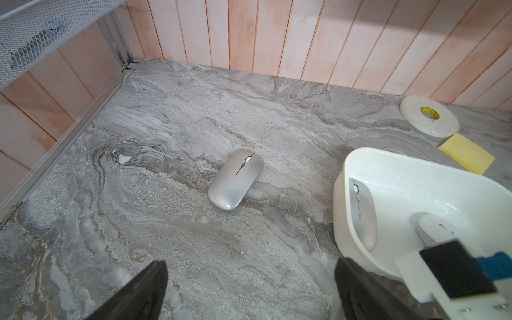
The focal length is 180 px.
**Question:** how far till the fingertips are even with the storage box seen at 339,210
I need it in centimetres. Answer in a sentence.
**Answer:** Counting only the direction the gripper points, the storage box is ahead of the jaw tips by 12.7 cm.

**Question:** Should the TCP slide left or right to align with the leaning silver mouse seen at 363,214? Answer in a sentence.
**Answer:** Relative to the gripper, the leaning silver mouse seen at 363,214 is on the right.

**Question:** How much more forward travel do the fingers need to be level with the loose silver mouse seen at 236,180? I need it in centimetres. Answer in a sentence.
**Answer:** The axial distance from the jaws to the loose silver mouse seen at 236,180 is 17.0 cm.

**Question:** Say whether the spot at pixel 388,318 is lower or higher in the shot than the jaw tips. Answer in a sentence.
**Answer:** The spot at pixel 388,318 is lower in the shot.

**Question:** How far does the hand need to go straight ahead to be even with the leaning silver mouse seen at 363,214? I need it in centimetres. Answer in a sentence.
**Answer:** Moving straight along its axis, the tool tip reaches the level of the leaning silver mouse seen at 363,214 after 13.5 cm.

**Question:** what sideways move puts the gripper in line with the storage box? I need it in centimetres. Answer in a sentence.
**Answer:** To line the gripper up with the storage box, it needs to move 11.8 cm right.

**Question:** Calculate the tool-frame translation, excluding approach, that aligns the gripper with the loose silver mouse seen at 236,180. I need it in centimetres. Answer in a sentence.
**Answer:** The alignment correction needed for the loose silver mouse seen at 236,180 in the end effector's frame is 2.3 cm left and 5.7 cm down.

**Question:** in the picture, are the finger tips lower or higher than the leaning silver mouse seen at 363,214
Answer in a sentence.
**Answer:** The finger tips are lower in the picture.

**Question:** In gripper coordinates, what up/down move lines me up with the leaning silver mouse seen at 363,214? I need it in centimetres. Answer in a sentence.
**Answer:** The up/down move of the end effector in its own frame that lines it up with the leaning silver mouse seen at 363,214 is 8.7 cm down.

